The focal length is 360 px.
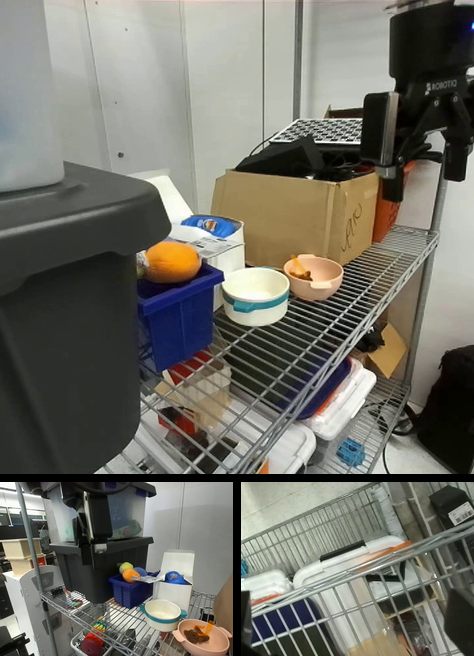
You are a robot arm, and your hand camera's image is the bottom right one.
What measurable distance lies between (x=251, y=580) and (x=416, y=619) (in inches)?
16.54

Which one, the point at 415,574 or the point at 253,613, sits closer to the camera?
the point at 253,613

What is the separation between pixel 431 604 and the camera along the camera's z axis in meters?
0.948

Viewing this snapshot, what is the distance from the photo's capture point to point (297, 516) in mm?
1033

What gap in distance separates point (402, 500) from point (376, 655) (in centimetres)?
40.6

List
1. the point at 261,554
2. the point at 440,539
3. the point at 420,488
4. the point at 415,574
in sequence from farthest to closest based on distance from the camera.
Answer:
the point at 261,554, the point at 420,488, the point at 415,574, the point at 440,539

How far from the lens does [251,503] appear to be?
1.114 meters

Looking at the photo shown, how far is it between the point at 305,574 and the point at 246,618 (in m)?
0.757

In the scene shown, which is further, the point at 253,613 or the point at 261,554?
the point at 261,554

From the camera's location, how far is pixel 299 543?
3.601 ft

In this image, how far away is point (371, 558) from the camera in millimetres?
871

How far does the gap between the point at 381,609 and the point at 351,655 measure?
16.3 centimetres

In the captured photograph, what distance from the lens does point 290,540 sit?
108.7 cm

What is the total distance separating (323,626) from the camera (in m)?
0.890

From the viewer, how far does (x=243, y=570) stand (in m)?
1.120

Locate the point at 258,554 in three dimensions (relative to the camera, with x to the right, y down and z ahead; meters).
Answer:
(-0.309, -0.046, 1.094)

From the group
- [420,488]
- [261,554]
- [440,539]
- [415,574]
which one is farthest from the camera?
[261,554]

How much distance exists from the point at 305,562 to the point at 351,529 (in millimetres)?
174

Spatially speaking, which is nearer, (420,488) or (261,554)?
(420,488)

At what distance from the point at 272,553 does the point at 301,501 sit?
188mm

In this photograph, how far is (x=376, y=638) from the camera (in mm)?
931

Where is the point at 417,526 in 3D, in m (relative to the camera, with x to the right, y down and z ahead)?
(0.155, -0.114, 1.003)

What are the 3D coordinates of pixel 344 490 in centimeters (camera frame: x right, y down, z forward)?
(-4.2, -24.3, 112.0)
